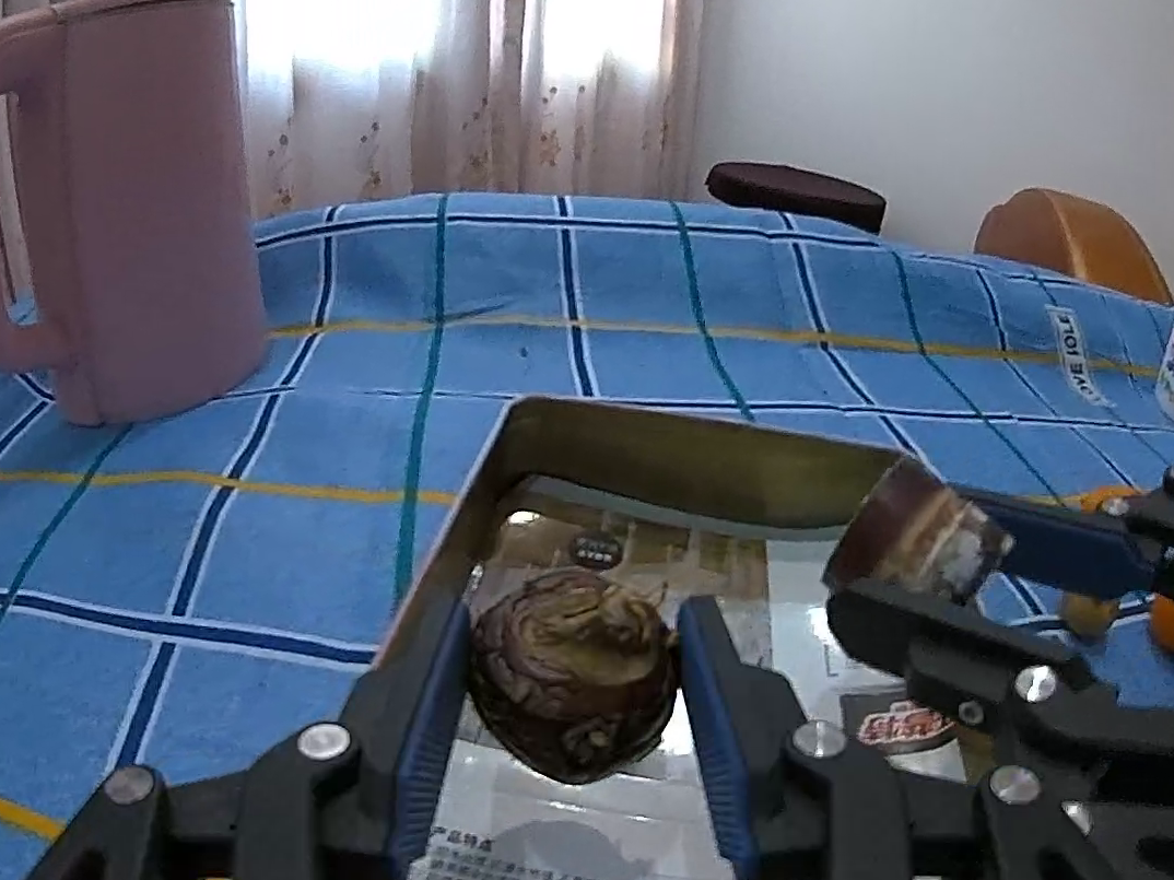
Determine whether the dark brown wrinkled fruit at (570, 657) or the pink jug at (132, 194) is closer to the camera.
dark brown wrinkled fruit
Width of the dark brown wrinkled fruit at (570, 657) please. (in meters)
0.035
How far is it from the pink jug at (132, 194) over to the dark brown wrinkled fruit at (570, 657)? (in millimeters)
289
